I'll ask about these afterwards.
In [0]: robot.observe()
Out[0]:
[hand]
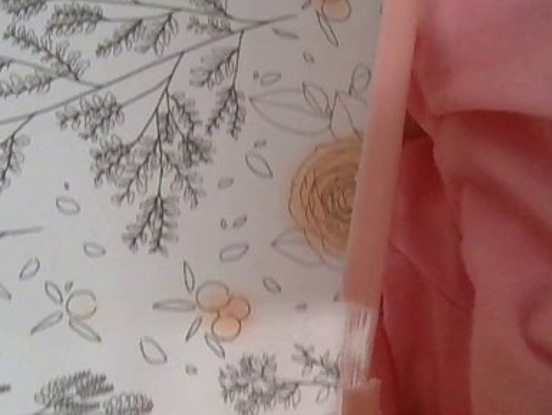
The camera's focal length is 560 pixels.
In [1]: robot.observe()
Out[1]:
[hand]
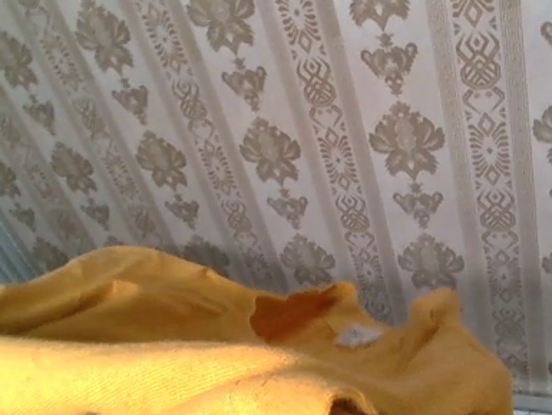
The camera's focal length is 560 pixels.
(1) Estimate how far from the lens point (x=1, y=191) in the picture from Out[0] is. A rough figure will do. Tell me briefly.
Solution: I'd estimate 172 mm.
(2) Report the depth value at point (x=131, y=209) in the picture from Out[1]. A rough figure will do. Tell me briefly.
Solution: I'd say 707 mm.
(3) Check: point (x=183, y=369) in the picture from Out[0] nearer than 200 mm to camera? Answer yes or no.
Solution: Yes
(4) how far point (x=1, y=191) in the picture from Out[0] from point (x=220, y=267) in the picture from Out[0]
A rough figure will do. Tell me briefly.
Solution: Around 66 mm, point to point.
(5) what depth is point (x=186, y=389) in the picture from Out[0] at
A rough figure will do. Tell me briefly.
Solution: Around 160 mm.
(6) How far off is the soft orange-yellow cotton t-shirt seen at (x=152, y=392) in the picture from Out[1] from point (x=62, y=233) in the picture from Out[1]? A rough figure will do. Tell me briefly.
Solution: They're about 756 mm apart.
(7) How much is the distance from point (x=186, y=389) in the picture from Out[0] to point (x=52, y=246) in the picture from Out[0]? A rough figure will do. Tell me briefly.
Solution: ~57 mm
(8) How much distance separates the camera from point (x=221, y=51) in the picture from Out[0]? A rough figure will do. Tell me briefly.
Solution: Approximately 184 mm.
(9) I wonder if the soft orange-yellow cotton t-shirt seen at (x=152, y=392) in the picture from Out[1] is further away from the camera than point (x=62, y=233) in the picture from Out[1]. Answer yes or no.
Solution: No
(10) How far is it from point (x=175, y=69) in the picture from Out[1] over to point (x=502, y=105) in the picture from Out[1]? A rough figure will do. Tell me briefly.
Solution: My estimate is 306 mm.
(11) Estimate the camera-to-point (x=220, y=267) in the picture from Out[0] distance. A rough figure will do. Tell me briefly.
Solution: That's 168 mm.
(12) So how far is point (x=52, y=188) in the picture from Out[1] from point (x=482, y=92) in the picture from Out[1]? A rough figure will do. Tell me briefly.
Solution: I get 553 mm.
